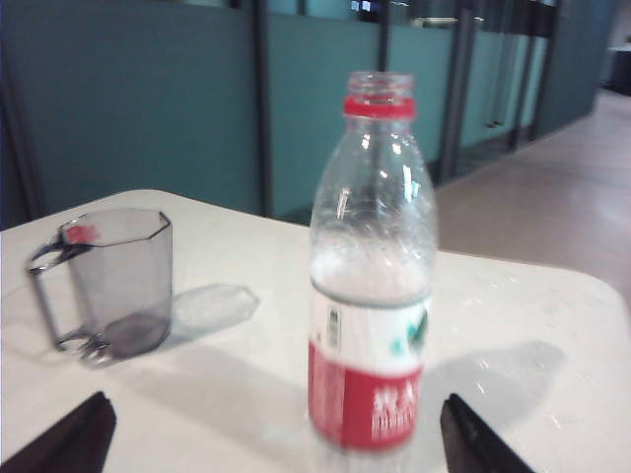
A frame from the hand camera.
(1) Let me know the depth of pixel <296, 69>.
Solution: 212 cm
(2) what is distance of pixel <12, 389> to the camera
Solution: 33 cm
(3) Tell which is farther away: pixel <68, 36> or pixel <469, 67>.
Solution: Pixel <469, 67>
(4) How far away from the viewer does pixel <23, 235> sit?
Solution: 59 cm
